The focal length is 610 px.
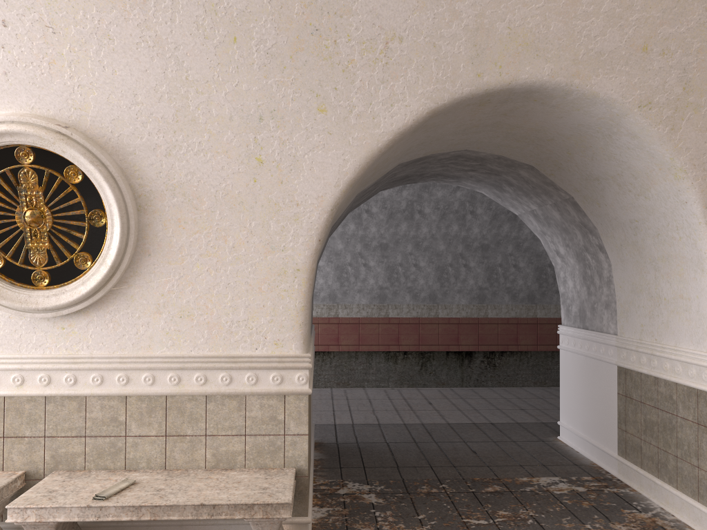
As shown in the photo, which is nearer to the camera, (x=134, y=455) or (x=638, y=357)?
(x=134, y=455)

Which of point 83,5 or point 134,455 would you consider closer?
point 83,5

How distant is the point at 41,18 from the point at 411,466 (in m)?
4.52

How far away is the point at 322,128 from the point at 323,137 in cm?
5

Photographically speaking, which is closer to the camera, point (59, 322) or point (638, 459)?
point (59, 322)

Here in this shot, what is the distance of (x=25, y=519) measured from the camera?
324cm

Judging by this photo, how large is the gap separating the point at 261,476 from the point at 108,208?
1867mm

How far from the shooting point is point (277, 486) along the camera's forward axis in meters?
3.56

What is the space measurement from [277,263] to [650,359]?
10.1 ft

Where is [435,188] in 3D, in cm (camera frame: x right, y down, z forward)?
(150, -141, 1123)

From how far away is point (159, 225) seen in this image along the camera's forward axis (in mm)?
3791

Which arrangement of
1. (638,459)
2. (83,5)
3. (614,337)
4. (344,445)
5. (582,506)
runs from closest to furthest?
(83,5) < (582,506) < (638,459) < (614,337) < (344,445)

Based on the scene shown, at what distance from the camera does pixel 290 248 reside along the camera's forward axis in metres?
3.87

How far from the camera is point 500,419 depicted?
751 cm

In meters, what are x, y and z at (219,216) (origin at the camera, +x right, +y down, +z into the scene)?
(-0.83, -0.30, 3.80)

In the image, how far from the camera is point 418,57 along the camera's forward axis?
3.42m

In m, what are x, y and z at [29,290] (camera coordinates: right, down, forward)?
(-2.00, 0.16, 3.77)

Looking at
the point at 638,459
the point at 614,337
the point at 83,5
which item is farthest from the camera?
the point at 614,337

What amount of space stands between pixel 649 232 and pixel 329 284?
796 cm

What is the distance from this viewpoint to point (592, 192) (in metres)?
5.04

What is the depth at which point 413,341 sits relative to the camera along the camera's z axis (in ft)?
40.0

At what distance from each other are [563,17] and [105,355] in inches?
132

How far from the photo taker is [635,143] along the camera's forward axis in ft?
13.0
